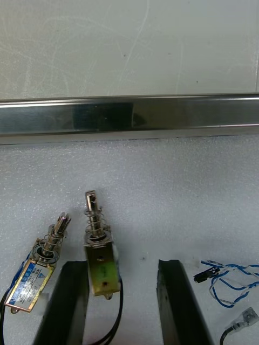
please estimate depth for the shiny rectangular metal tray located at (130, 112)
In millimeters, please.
Depth: 80 millimeters.

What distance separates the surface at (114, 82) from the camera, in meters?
Looks like 0.100 meters.

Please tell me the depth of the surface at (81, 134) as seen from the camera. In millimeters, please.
The depth is 82 millimeters.

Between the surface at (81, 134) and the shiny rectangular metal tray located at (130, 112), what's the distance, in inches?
roughly 0.8 inches

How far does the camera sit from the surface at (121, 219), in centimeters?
Estimated at 11.6 centimeters.

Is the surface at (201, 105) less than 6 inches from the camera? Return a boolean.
true

